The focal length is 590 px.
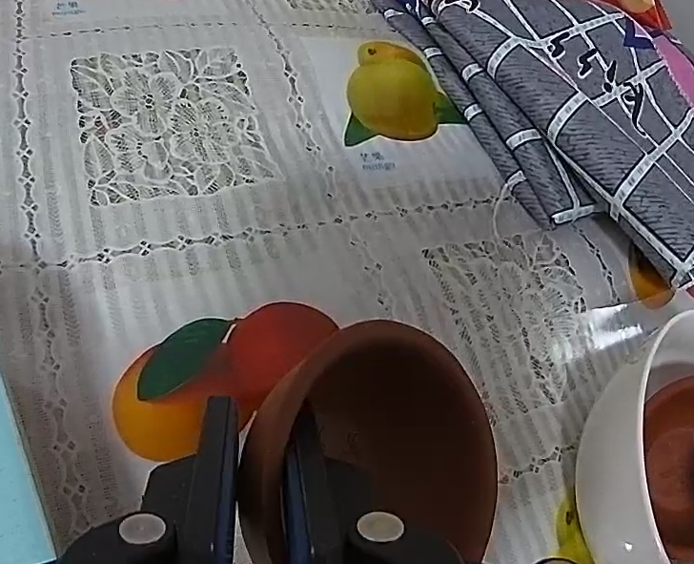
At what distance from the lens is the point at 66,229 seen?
0.645 feet

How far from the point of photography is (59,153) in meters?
0.210

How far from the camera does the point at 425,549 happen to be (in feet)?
0.238

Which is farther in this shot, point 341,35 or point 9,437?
point 341,35

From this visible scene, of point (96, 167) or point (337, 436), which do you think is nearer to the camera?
point (337, 436)

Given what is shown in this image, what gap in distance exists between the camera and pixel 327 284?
223 millimetres

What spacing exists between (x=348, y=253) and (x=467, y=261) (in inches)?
2.17

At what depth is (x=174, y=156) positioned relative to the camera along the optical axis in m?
0.229

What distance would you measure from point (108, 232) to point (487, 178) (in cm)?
18.2

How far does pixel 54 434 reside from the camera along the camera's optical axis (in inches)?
6.41

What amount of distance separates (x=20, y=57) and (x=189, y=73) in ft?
0.265

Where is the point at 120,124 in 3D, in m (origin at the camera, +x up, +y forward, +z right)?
(0.066, 0.227, -0.094)

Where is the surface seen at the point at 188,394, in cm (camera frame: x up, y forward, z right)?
(-3.7, 18.4, -5.1)

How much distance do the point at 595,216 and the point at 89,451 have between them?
26.2cm

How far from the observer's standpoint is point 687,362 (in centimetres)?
21.5

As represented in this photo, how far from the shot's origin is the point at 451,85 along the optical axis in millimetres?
296

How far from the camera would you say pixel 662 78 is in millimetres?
335

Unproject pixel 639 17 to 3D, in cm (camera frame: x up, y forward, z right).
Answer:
(19.4, 37.4, 23.0)

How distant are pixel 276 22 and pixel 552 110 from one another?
0.151 metres

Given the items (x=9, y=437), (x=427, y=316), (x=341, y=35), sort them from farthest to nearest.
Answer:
(x=341, y=35), (x=427, y=316), (x=9, y=437)

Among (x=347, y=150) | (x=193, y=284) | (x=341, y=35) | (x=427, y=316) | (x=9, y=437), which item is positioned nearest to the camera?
(x=9, y=437)

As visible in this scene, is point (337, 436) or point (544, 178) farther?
point (544, 178)

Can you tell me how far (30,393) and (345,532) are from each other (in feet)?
0.440
